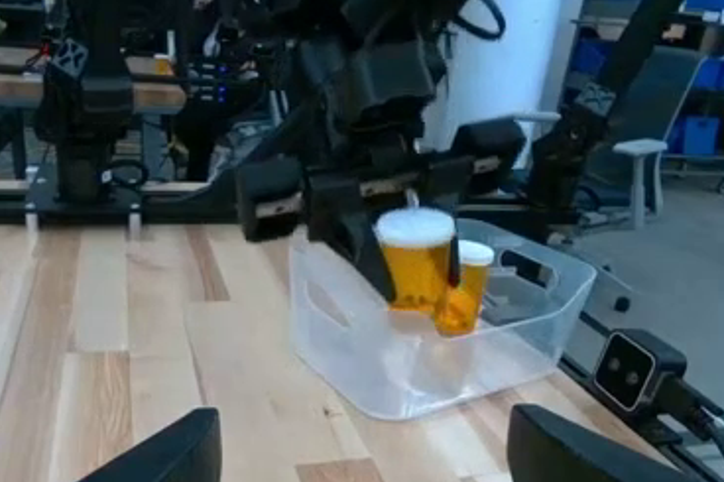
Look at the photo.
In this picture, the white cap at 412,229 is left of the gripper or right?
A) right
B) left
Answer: A
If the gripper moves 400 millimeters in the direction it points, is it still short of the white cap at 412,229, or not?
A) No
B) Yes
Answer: A
